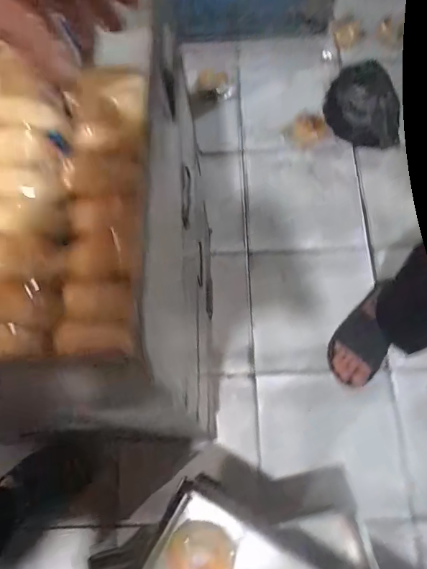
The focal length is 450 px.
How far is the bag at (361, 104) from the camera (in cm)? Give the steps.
Edge pixels: (366, 59), (366, 148)
True span ≈ 22.2 cm
Span in pixels = 148 - 59 = 89 px
Depth = focal length * true span / span in pixels = 450 * 22.2 / 89 = 112.2 cm
